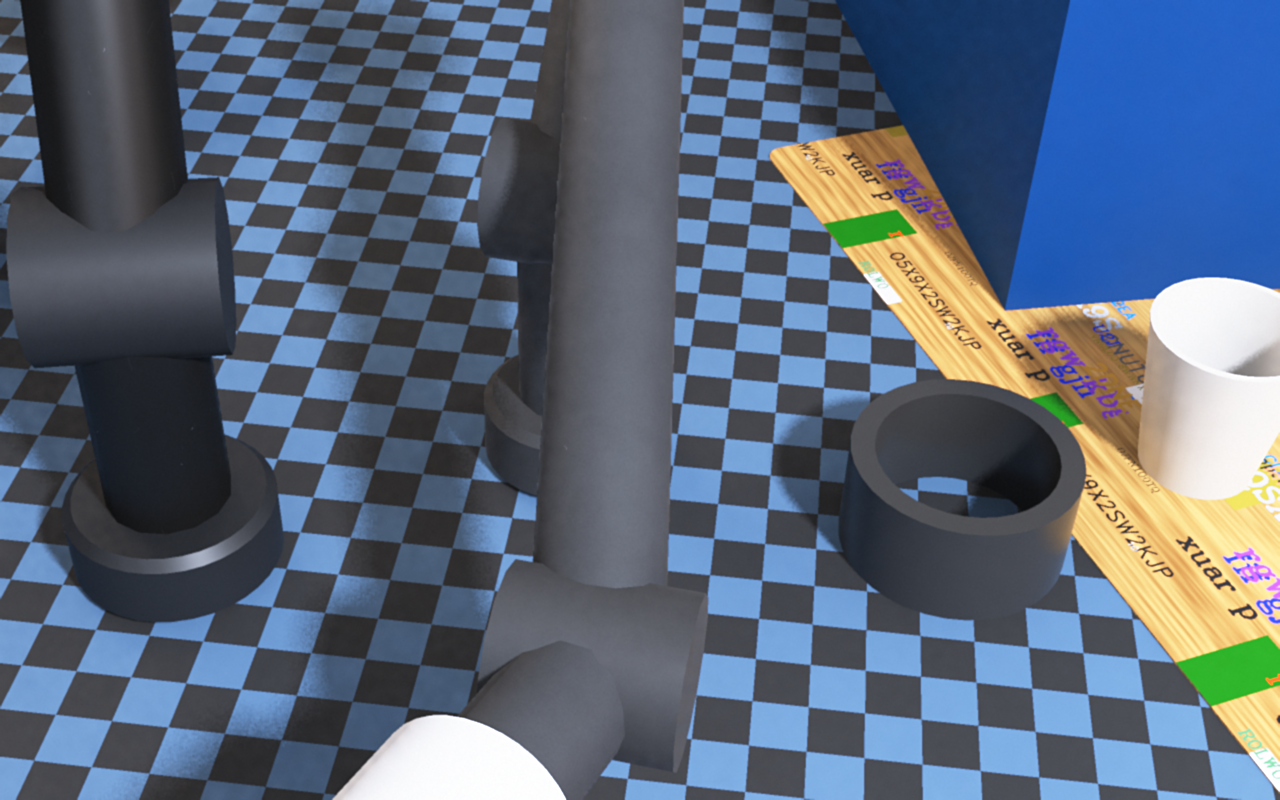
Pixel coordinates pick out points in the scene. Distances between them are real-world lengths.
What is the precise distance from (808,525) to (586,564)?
22.7 centimetres

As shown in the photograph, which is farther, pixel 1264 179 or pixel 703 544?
pixel 1264 179

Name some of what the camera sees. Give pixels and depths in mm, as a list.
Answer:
- cup (1200, 404): 726 mm

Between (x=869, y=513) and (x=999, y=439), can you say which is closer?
(x=869, y=513)

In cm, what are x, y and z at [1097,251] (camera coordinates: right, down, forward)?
(22.4, -7.3, 85.2)

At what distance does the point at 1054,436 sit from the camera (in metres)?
0.72

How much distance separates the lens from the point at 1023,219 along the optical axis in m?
0.83

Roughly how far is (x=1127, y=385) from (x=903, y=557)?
0.19 m

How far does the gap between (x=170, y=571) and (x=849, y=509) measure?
272 mm

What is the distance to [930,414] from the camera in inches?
29.39

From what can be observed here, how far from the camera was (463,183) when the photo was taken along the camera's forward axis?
0.94m

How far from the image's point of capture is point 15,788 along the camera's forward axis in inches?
24.68

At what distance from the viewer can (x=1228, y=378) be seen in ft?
2.33

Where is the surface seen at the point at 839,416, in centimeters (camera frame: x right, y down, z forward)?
(9.2, 0.8, 80.1)

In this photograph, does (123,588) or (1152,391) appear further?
(1152,391)

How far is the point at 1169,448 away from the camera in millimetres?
754

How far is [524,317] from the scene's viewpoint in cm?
71.6

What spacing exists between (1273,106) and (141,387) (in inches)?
20.76
